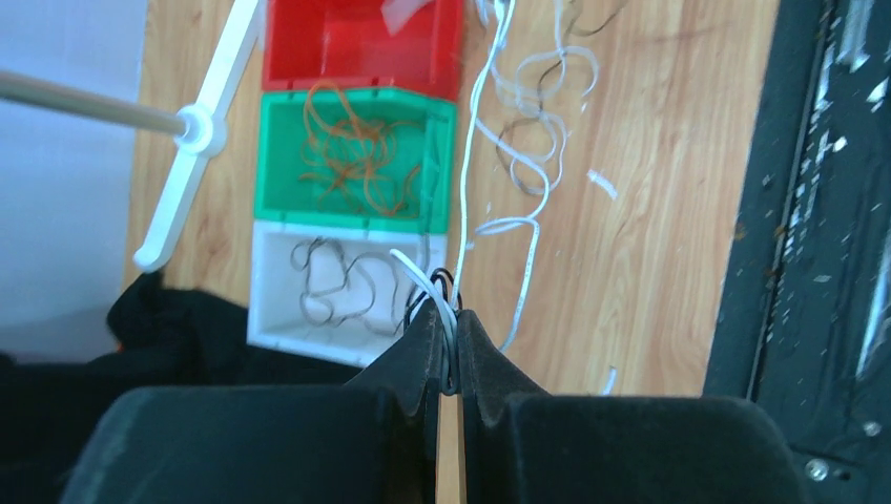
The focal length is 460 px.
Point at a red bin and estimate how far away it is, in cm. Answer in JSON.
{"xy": [329, 41], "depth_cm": 49.0}
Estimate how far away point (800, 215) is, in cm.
36.0
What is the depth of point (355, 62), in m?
0.481
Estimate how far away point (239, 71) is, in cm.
52.5
